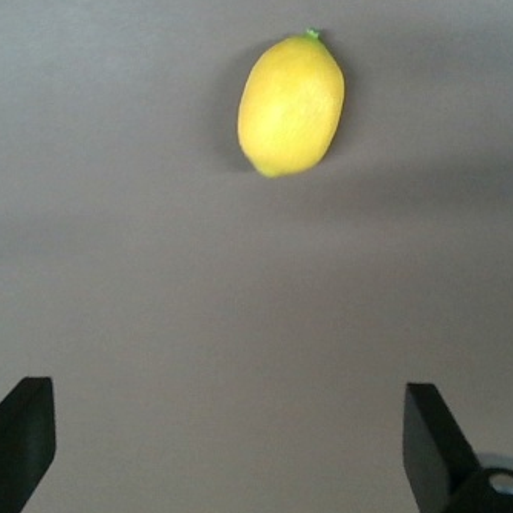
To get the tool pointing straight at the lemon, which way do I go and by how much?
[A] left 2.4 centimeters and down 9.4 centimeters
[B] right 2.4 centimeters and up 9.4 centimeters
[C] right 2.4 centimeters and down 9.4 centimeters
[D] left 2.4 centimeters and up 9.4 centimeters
B
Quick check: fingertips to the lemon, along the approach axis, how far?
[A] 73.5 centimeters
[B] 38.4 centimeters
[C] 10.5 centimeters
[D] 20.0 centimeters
D
